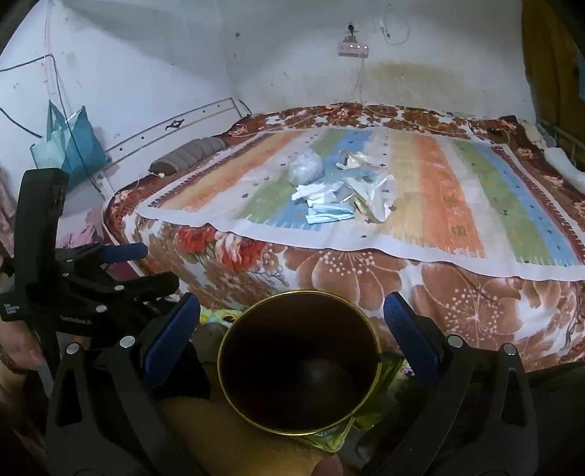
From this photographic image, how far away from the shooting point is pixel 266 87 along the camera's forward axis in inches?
53.87

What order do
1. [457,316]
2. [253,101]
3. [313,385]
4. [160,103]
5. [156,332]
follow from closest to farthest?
1. [156,332]
2. [457,316]
3. [313,385]
4. [160,103]
5. [253,101]

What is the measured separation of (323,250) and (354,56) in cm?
129.2

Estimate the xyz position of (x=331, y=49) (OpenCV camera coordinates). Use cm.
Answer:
(24.2, -114.0, 102.1)

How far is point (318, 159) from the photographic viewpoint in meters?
0.596

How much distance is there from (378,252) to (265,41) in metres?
1.613

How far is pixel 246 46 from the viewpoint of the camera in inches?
46.90

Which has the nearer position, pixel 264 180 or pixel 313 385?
pixel 313 385

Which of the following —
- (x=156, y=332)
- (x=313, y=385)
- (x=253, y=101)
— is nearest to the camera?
(x=156, y=332)

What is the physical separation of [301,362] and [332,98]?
4.687 feet

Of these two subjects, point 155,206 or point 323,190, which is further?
point 155,206

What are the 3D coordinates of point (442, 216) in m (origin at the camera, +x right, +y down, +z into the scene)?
(0.312, -0.043, 0.398)

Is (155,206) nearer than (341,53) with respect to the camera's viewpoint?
Yes

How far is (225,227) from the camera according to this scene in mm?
476

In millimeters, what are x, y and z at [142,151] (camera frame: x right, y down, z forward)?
(-819, -464, 976)

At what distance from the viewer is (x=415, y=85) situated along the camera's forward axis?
95.0 centimetres

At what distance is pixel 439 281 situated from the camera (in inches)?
11.26

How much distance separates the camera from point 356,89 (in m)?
1.138

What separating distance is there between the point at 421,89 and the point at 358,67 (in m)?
0.400

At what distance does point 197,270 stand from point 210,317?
22.3 centimetres

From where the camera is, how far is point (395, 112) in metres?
1.048

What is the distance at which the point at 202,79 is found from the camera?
1209 millimetres

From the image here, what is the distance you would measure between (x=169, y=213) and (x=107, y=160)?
0.682 metres
